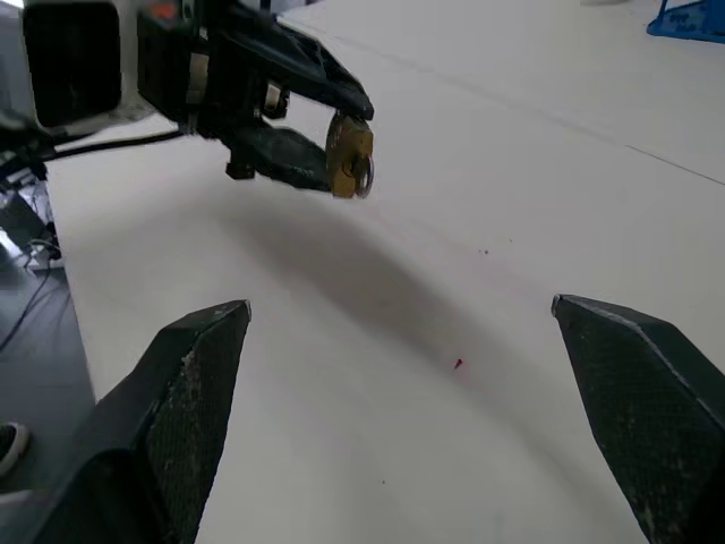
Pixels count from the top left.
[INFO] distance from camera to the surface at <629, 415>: 75 mm.
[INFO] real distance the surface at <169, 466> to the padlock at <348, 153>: 118 mm.
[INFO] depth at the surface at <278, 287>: 265 mm.
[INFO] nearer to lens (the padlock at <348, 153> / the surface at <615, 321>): The surface at <615, 321>.
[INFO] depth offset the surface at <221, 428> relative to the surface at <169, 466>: 22 mm.
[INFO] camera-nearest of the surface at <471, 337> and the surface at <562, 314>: The surface at <562, 314>.
